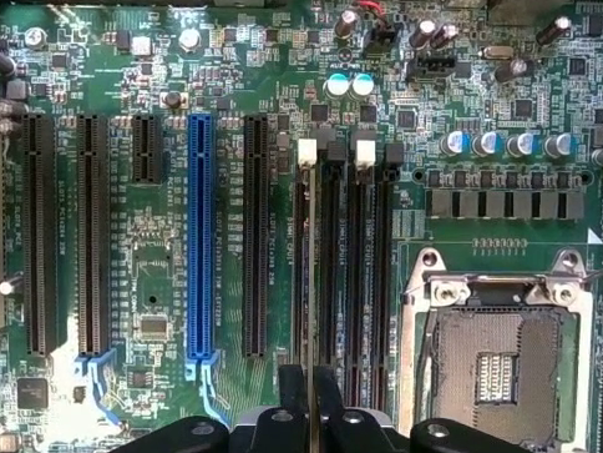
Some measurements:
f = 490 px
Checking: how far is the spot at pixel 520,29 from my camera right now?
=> Approx. 0.195 metres
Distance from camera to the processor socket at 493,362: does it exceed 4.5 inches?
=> Yes
